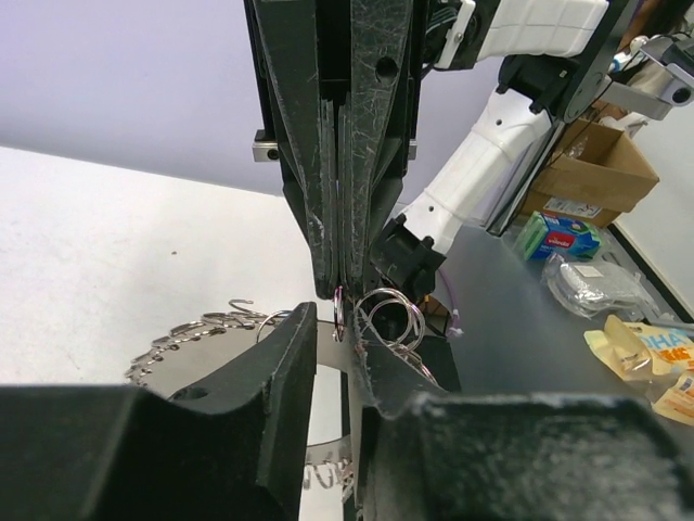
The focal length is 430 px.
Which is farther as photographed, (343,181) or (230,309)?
(230,309)

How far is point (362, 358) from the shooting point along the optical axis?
95 millimetres

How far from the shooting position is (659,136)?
228.4 centimetres

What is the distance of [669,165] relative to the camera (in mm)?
2228

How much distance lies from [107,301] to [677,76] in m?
0.753

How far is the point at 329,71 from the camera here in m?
0.157

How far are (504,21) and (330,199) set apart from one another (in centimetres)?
27.9

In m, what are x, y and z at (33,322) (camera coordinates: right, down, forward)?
(-0.353, 0.065, 0.477)

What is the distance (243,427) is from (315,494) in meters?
0.421

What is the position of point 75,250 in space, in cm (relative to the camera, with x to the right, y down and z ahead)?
(-36.3, -2.0, 56.9)

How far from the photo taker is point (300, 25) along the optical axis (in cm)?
14.5

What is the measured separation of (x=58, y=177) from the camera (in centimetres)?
66.8

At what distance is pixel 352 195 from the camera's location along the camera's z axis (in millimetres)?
150

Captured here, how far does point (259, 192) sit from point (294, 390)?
0.705m

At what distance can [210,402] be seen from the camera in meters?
0.068

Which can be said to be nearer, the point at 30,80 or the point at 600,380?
the point at 600,380
